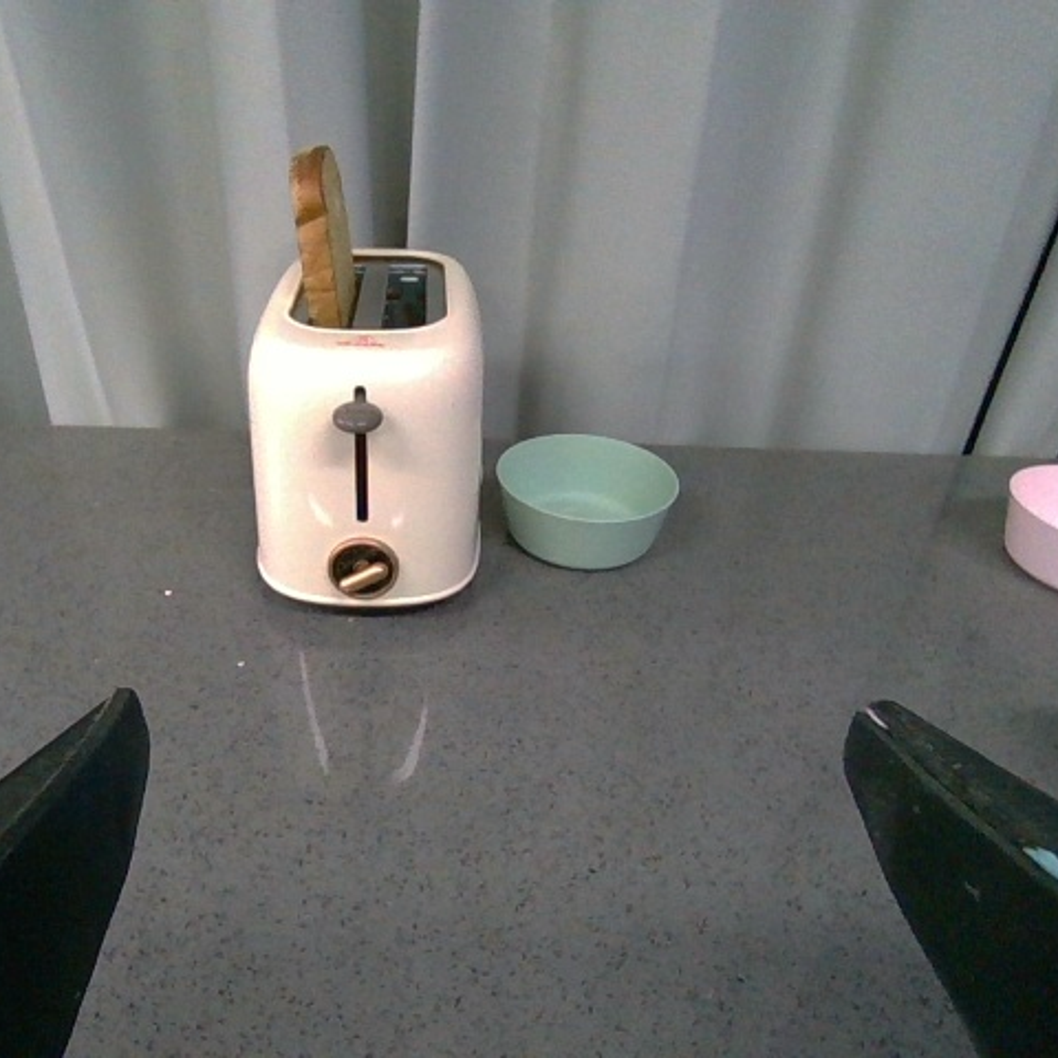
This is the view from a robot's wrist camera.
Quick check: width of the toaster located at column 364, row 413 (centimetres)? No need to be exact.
12 cm
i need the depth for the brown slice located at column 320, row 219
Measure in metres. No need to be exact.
0.48 m
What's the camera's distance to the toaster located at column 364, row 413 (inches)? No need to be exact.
17 in
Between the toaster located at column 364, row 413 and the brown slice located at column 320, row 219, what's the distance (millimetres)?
126 mm
